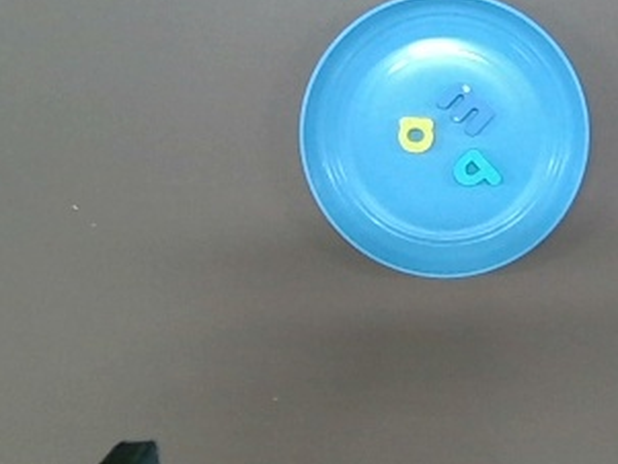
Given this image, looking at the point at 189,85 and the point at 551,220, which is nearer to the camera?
the point at 551,220

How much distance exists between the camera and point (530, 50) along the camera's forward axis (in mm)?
516

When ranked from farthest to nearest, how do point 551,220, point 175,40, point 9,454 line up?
point 9,454 → point 175,40 → point 551,220

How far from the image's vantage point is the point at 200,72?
57.5 centimetres

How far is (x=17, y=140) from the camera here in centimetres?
60.8

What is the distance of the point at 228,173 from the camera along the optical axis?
23.12 inches

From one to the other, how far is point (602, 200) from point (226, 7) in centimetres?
29.9

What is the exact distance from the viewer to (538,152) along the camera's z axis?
53.6 cm

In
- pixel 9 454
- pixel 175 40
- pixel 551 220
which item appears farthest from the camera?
pixel 9 454

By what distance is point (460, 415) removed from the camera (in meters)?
0.60

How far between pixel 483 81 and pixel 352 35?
0.10m

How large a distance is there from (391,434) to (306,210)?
18.0cm

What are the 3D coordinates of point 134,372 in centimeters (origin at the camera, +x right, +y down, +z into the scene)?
(-12.6, 10.2, 63.2)

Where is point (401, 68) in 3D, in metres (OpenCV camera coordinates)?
(0.064, -0.113, 0.540)

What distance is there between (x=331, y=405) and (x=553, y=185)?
0.764ft

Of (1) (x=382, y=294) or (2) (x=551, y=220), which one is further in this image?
(1) (x=382, y=294)

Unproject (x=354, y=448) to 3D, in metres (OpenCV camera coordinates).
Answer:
(0.036, 0.162, 0.617)

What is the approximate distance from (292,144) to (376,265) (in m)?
0.11

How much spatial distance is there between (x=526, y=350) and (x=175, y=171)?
0.29m

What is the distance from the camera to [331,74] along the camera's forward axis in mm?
542

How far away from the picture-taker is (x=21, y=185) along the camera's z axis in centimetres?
61.5

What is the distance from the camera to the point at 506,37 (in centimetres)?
51.9
